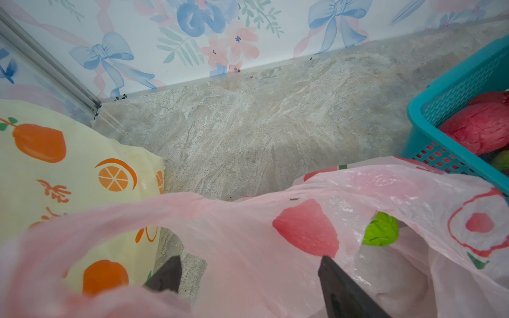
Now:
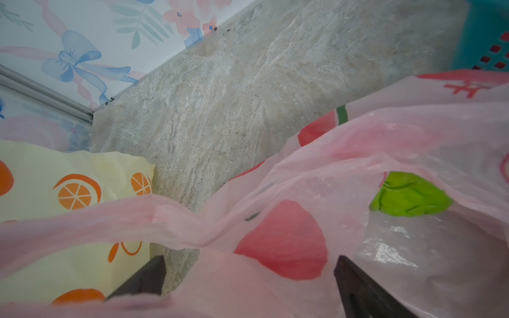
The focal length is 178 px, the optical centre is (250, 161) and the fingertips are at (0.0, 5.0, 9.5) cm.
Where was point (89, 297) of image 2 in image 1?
[115, 271]
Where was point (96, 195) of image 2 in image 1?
[132, 182]
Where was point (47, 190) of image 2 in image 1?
[90, 167]
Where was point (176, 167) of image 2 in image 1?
[185, 174]
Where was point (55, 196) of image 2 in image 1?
[96, 174]
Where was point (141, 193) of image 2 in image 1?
[161, 189]
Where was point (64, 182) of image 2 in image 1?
[106, 163]
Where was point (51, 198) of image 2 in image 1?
[93, 175]
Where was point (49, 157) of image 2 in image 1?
[96, 138]
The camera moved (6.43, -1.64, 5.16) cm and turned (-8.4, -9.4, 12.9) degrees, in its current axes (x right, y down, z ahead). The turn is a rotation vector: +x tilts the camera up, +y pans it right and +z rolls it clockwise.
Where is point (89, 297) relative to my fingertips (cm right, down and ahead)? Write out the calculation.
Same point in image 1: (115, 271)
Lens distortion: small
Without the rotation = (115, 271) rotated by (8.4, 9.4, -12.9) degrees = (184, 250)
Parallax in x = 184 - 89 = 95 px
Pixels from centre = 184 - 250 = -66 px
Depth = (focal length * move right - pixels from centre * move ahead) / parallax = (178 * 6.43 - (-66) * 5.16) / 95 = (1144.54 - (-340.56)) / 95 = 1485.1 / 95 = 15.6 cm
Right of the camera: about -14.2 cm
Down from the camera: about 11.2 cm
Offset = (right, down, depth) - fingertips = (-14.2, 11.2, 15.6) - (0.0, 5.0, 9.5) = (-14.2, 6.2, 6.1) cm
Between the fingers? no
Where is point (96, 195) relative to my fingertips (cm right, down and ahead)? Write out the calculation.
Same point in image 1: (132, 182)
Lens distortion: small
Without the rotation = (132, 182) rotated by (8.4, 9.4, -12.9) degrees = (175, 175)
Parallax in x = 175 - 96 = 79 px
Pixels from centre = 175 - 250 = -75 px
Depth = (focal length * move right - pixels from centre * move ahead) / parallax = (178 * 6.43 - (-75) * 5.16) / 79 = (1144.54 - (-387)) / 79 = 1531.54 / 79 = 19.4 cm
Right of the camera: about -16.9 cm
Down from the camera: about 3.4 cm
Offset = (right, down, depth) - fingertips = (-16.9, 3.4, 19.4) - (0.0, 5.0, 9.5) = (-16.9, -1.6, 9.9) cm
Between the fingers? no
